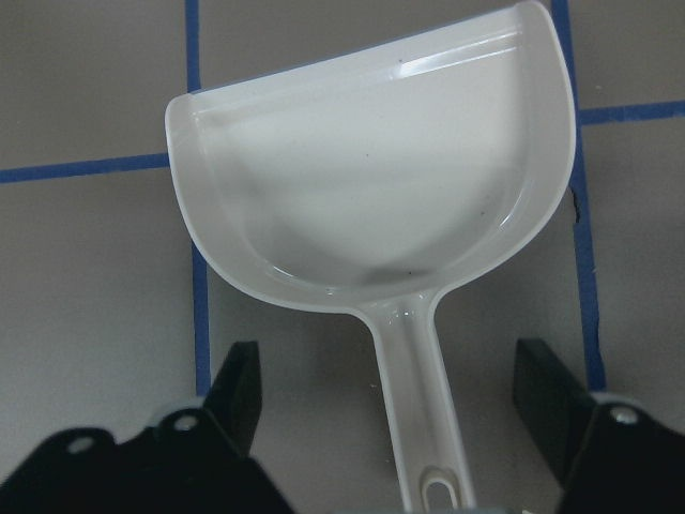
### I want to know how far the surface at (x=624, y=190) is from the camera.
30.4 cm

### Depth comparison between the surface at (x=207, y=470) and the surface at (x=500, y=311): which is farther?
the surface at (x=500, y=311)

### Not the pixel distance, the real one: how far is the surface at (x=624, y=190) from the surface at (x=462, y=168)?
10.5 cm

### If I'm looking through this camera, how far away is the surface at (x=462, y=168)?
28.6 cm

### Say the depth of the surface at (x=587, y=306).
29.1 cm

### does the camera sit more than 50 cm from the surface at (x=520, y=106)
no

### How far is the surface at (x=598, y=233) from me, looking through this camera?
30.0 cm

